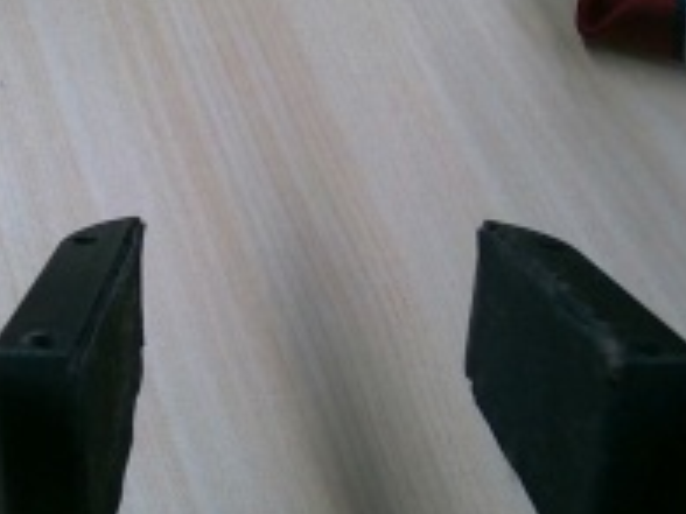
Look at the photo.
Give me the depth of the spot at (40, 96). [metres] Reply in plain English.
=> The depth of the spot at (40, 96) is 0.171 metres.
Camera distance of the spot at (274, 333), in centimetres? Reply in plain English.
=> From the lens, the spot at (274, 333) is about 16.3 centimetres away.
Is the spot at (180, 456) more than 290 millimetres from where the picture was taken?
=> nope
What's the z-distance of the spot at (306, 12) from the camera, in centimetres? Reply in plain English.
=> Along the camera's viewing axis, the spot at (306, 12) is 17.7 centimetres out.
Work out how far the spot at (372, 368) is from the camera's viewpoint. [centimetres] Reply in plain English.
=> In camera coordinates, the spot at (372, 368) has a depth of 16.2 centimetres.
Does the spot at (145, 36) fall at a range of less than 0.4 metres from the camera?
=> yep
